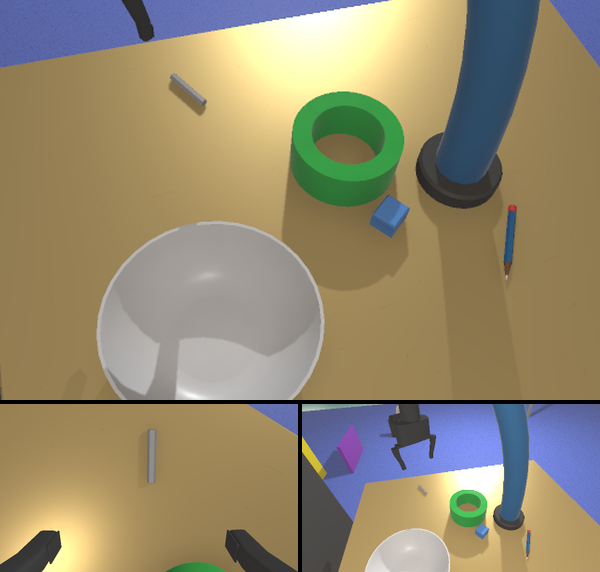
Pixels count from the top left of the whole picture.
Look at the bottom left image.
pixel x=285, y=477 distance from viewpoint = 250 mm.
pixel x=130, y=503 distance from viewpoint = 259 mm.
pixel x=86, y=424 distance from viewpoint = 233 mm.
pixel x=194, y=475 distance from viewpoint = 249 mm.
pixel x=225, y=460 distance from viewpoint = 244 mm.
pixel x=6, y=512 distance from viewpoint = 262 mm.
